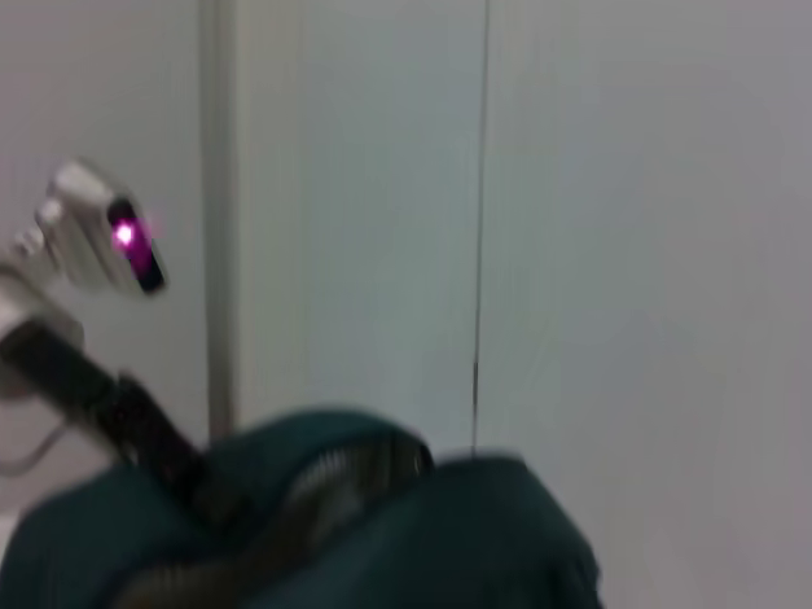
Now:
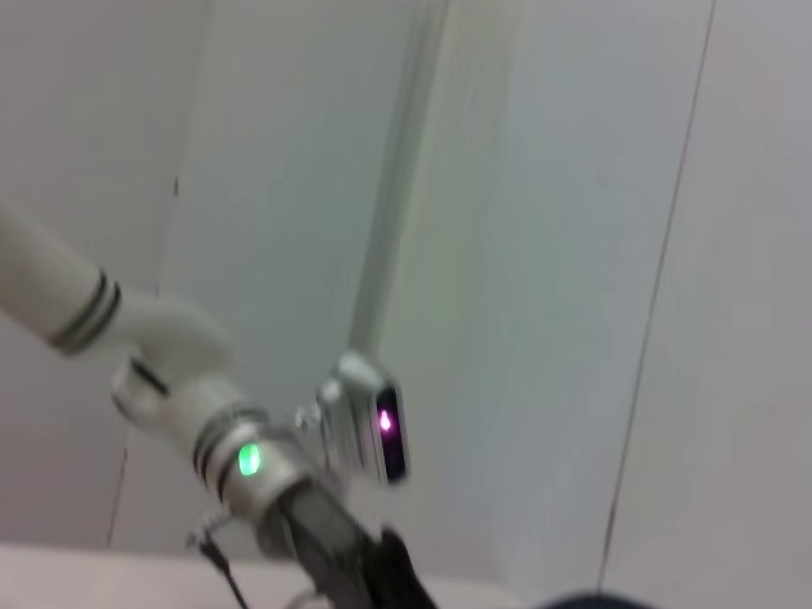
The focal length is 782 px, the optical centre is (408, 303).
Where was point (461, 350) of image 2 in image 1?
[308, 234]
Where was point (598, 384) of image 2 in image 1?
[443, 244]
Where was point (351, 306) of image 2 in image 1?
[195, 207]
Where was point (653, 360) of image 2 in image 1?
[491, 206]
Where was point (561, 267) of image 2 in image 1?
[385, 117]
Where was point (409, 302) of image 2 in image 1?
[250, 190]
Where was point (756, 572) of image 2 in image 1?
[627, 423]
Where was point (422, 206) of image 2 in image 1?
[241, 77]
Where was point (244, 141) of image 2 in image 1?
[19, 37]
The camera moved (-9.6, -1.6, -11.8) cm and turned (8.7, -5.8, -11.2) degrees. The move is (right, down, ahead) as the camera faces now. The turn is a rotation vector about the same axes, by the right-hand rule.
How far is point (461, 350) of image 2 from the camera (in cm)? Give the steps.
In image 1: (308, 234)
Lens distortion: small
With the camera's turn undone = (308, 234) rotated by (-8.7, 5.8, 11.2) degrees = (391, 342)
Shift in x = 391 - 461 = -70 px
Pixels from centre = 391 - 408 = -17 px
Depth = (focal length * move right - pixels from centre * move ahead) / shift = (782 * (-9.6) - (-17) * (-11.8)) / (-70) = (-7507.2 - 200.6) / (-70) = -7707.8 / (-70) = 110.1 cm
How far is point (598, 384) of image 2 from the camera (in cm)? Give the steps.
In image 1: (443, 244)
Lens distortion: small
With the camera's turn undone = (443, 244) rotated by (-8.7, 5.8, 11.2) degrees = (522, 378)
Shift in x = 522 - 598 = -76 px
Pixels from centre = 522 - 408 = 114 px
Depth = (focal length * move right - pixels from centre * move ahead) / shift = (782 * (-9.6) - 114 * (-11.8)) / (-76) = (-7507.2 - (-1345.2)) / (-76) = -6162 / (-76) = 81.1 cm
